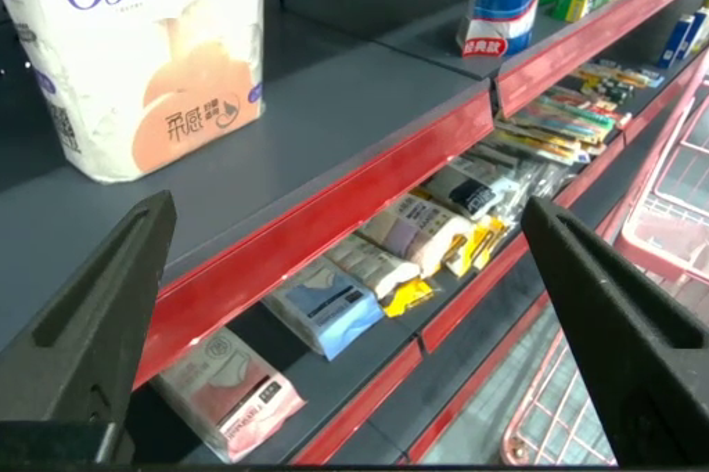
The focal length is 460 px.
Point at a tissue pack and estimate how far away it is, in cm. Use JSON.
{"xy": [141, 42], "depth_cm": 27.1}
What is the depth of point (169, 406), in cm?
64.4
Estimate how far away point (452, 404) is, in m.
1.066
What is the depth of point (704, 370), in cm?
7.6
